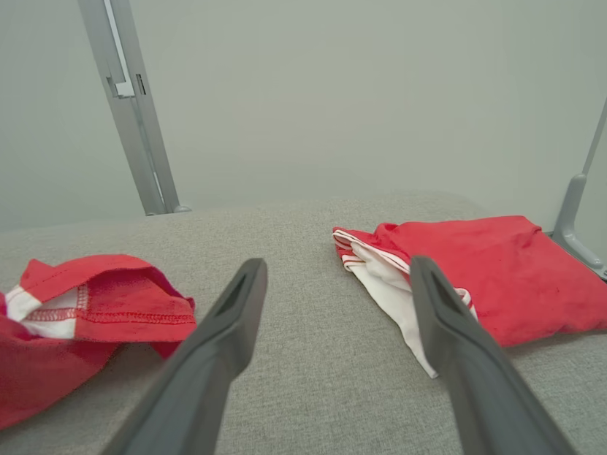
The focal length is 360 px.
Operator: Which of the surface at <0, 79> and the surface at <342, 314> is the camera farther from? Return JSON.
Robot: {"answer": "surface at <0, 79>"}
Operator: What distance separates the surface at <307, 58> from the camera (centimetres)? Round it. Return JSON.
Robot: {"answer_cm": 67}
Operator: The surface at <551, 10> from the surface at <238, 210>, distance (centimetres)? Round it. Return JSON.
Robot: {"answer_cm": 71}
